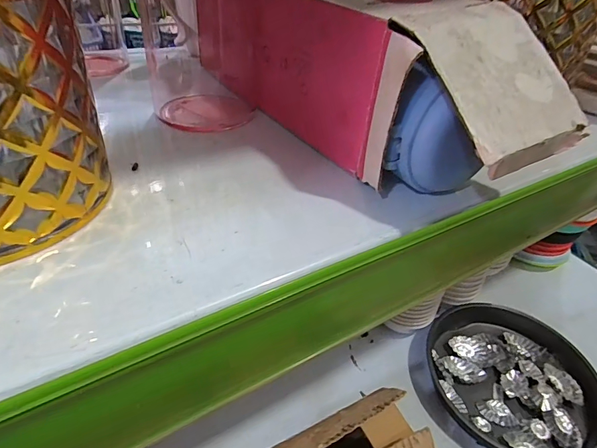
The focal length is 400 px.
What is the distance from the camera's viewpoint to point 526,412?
48.6cm

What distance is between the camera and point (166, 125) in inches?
9.78

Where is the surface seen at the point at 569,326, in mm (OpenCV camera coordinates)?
(422, 160, 613)

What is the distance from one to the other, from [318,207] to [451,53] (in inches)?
3.30

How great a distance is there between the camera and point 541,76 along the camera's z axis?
17.5 cm

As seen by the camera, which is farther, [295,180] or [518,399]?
[518,399]

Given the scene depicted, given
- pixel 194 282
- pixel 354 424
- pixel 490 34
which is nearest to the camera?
pixel 194 282

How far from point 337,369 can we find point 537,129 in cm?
42.5

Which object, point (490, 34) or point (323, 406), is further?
point (323, 406)

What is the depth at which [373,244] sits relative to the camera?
6.53 inches

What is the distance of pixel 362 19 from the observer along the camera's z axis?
174 mm

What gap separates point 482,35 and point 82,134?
0.168 meters

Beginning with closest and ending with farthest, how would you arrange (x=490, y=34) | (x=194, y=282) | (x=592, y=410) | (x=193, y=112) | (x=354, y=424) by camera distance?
(x=194, y=282) → (x=490, y=34) → (x=193, y=112) → (x=354, y=424) → (x=592, y=410)

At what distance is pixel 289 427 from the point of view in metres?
0.456

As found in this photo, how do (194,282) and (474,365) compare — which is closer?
(194,282)

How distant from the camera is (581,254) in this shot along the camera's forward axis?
1.228 metres

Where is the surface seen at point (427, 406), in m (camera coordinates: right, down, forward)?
(0.158, 0.222, 0.484)

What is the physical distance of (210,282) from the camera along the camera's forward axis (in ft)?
0.466

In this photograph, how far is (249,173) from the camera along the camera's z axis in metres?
0.206

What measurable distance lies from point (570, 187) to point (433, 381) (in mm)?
299

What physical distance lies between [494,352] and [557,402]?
0.286ft

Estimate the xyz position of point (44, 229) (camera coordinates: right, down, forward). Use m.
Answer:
(-0.093, 0.002, 0.148)

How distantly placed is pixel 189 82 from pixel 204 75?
0.018 m
